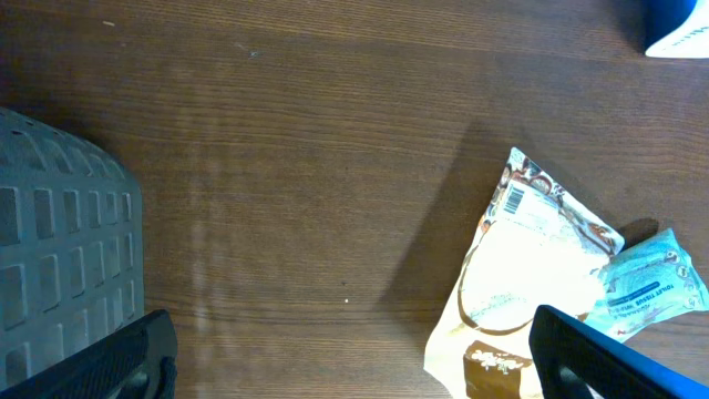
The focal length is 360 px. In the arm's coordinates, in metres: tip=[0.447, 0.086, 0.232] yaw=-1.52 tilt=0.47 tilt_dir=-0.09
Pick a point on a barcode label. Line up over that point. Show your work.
Barcode label: pixel (515, 195)
Spot straight below the gripper: (337, 237)
Error right in the image: about 0.160 m
Error up in the image: about 0.040 m
Image right, in the arm's axes = (cos(yaw), sin(yaw)) = (cos(-1.52), sin(-1.52)) = (0.051, -0.999)
Image up, in the arm's axes = (-sin(yaw), cos(yaw)) = (0.999, 0.051)
Move = error right * image right + error up * image up = 0.160 * (0.051, -0.999) + 0.040 * (0.999, 0.051) = (0.048, -0.158) m
New position = tip + move = (0.447, 0.086) + (0.048, -0.158) = (0.495, -0.072) m
Length of the move = sqrt(0.048^2 + (-0.158)^2) = 0.165 m
Lined up before moving (within 0.02 m)? 0.165 >= 0.02, so no
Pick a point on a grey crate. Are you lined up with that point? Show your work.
Grey crate: pixel (70, 192)
Spot straight below the gripper: (337, 237)
Error right in the image: about -0.161 m
Error up in the image: about 0.038 m
Image right, in the arm's axes = (cos(yaw), sin(yaw)) = (cos(-1.52), sin(-1.52)) = (0.051, -0.999)
Image up, in the arm's axes = (-sin(yaw), cos(yaw)) = (0.999, 0.051)
Move = error right * image right + error up * image up = -0.161 * (0.051, -0.999) + 0.038 * (0.999, 0.051) = (0.030, 0.163) m
New position = tip + move = (0.447, 0.086) + (0.030, 0.163) = (0.477, 0.249) m
Length of the move = sqrt(0.030^2 + 0.163^2) = 0.166 m
Lined up (within 0.02 m)? 0.166 >= 0.02, so no
